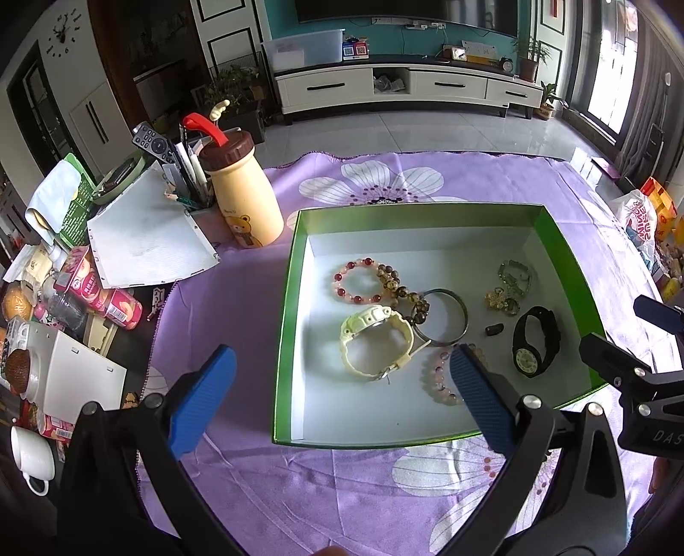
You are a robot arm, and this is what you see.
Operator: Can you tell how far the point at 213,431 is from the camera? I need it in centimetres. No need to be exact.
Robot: 19 cm from the camera.
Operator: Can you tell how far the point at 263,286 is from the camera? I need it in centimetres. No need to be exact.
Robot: 29 cm from the camera.
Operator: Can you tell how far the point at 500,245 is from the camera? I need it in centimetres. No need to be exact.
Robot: 28 cm from the camera.
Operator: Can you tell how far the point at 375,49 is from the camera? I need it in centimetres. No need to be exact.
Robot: 135 cm from the camera.
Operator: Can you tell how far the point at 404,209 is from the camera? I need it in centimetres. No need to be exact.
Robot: 24 cm from the camera.
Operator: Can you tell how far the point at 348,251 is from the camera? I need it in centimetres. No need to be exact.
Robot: 29 cm from the camera.
